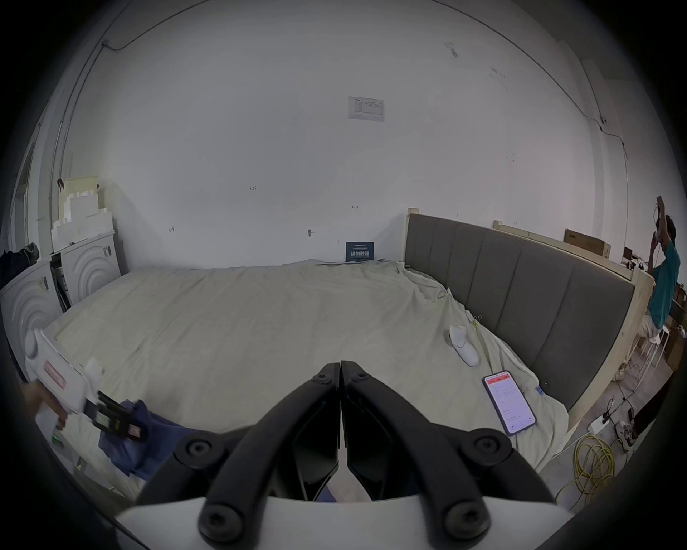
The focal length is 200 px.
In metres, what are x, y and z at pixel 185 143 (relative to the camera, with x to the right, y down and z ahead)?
(-1.027, -0.861, 0.864)

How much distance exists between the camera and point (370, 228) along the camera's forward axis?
1.237 m

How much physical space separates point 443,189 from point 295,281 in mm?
1128

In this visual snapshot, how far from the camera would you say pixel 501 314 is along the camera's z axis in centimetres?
45.3

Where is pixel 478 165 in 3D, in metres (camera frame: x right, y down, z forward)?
(1.005, -0.816, 1.154)

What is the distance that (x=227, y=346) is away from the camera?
0.473 m

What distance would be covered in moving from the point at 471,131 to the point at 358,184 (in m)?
1.003

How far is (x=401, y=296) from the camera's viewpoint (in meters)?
0.745

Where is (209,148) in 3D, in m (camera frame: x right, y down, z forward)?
(-0.836, -0.786, 0.918)

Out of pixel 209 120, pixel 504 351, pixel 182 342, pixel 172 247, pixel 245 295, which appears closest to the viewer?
pixel 504 351

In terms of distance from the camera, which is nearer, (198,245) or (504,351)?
(504,351)

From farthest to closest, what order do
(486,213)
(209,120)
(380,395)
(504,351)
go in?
(486,213)
(209,120)
(504,351)
(380,395)

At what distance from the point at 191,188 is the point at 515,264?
162.9 cm

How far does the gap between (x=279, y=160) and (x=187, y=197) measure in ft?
2.164

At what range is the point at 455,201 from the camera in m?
1.236

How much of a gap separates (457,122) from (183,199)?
193.9 cm

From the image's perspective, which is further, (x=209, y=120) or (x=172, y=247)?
(x=172, y=247)

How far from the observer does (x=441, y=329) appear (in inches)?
21.59

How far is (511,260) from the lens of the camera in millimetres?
425

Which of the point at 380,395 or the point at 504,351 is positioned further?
the point at 504,351

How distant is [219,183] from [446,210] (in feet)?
4.899

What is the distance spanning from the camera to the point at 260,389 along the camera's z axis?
367 mm

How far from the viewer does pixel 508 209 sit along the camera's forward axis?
130.6 cm
